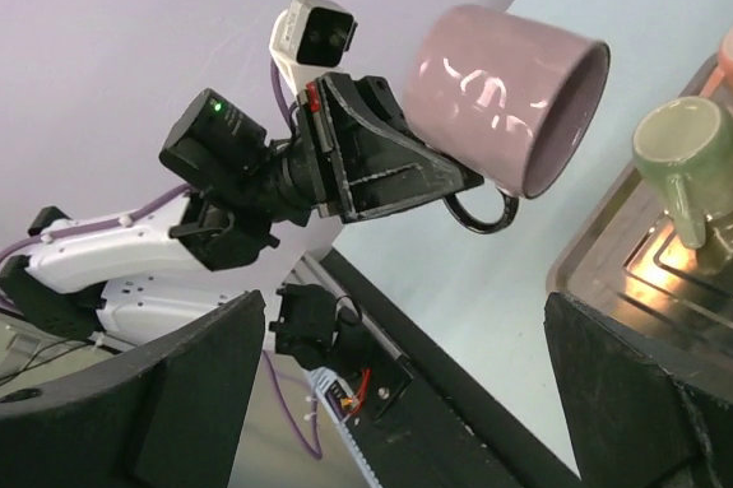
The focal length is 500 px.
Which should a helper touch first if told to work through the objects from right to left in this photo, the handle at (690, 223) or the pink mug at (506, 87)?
the handle
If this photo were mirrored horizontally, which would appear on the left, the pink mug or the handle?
the handle
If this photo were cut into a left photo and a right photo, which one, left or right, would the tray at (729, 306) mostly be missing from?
left
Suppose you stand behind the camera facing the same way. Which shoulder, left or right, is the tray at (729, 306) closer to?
right
